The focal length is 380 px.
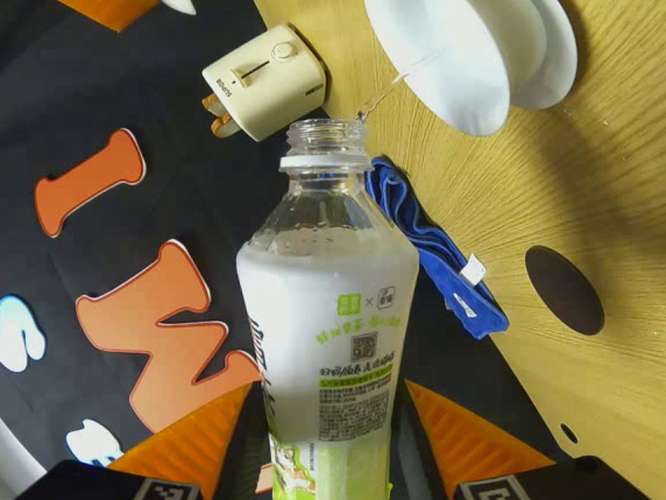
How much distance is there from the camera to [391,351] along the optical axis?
0.358 ft

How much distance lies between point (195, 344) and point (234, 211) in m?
0.282

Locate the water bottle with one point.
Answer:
[328, 319]

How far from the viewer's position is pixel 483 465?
0.083m

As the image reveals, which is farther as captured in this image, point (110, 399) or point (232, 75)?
point (110, 399)

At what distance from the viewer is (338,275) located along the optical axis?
0.092 metres

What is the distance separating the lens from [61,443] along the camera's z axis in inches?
23.75

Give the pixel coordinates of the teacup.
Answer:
[447,46]

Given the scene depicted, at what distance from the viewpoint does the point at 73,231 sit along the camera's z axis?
641 millimetres

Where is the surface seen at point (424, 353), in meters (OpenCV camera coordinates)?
(0.159, 0.206, 0.615)

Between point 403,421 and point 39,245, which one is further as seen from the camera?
point 39,245

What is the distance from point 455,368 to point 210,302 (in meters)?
0.456

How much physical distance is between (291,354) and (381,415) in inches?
1.73

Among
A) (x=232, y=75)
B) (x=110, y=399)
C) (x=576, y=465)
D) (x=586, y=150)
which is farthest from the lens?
(x=110, y=399)

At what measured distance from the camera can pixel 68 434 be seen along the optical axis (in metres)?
0.604

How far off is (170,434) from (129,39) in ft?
3.070

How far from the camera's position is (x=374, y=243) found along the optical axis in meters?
0.101

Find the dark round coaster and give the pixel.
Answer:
[565,289]

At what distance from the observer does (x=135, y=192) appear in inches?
25.41

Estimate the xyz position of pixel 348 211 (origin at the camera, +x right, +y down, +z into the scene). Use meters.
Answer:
(0.005, -0.012, 0.106)
